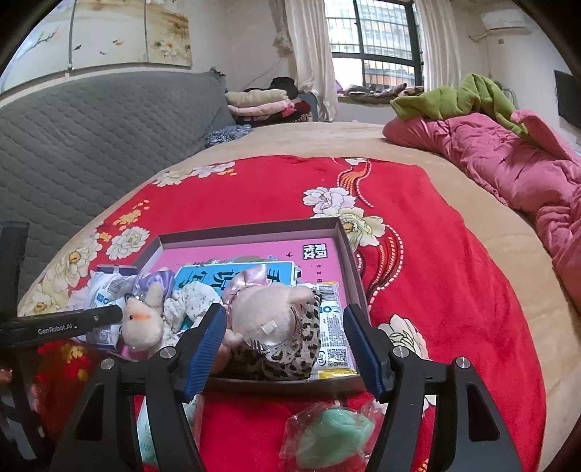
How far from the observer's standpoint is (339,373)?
0.478 ft

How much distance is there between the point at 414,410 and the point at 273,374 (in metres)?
0.106

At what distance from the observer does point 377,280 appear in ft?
0.787

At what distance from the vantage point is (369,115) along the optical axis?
225.2 centimetres

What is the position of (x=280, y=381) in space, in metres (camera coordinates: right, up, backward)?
(-0.004, -0.088, -0.130)

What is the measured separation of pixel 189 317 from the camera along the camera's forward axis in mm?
203

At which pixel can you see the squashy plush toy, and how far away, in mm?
(268, 320), 120 mm

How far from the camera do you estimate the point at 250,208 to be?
418 mm

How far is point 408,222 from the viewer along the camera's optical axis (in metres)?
0.323

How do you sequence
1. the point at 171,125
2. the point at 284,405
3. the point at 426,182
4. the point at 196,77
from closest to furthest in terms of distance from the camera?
the point at 284,405, the point at 426,182, the point at 171,125, the point at 196,77

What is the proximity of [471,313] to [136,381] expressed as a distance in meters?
0.285

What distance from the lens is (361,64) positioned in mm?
2349

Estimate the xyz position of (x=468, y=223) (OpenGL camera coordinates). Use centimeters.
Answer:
(34.7, 4.9, -32.2)

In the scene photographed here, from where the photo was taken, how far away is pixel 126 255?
0.329 metres

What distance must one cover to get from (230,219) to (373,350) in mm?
363

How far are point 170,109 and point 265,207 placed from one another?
986mm

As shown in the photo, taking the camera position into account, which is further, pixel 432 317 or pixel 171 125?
pixel 171 125

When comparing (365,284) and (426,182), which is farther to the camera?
(426,182)
